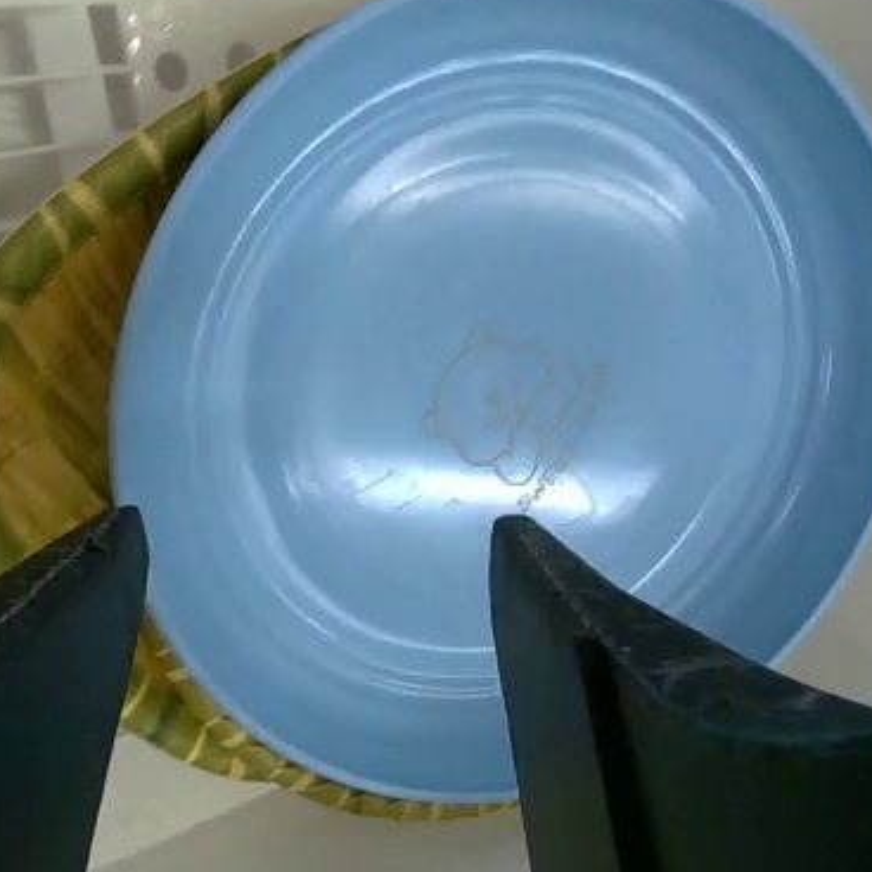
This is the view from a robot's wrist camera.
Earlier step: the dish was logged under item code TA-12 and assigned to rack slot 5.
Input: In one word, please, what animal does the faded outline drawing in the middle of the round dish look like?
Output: Bear
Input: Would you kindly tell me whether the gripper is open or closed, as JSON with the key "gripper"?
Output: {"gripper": "open"}
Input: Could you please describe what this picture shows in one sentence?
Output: A shiny blue plate with a faded cartoon design rests on a green and yellow-brown woven basket, with two dark gripper jaws in the foreground.
Input: In this image, how far are the gripper's fingertips from the straw plate at (15,408) in meters? A rough figure will do. Use a full sentence.
Output: The distance from the fingertips to the straw plate at (15,408) is 0.07 metres.
Input: The blue plate at (520,361) left of the gripper?
Output: no
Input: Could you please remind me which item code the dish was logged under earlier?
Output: Item code TA-12
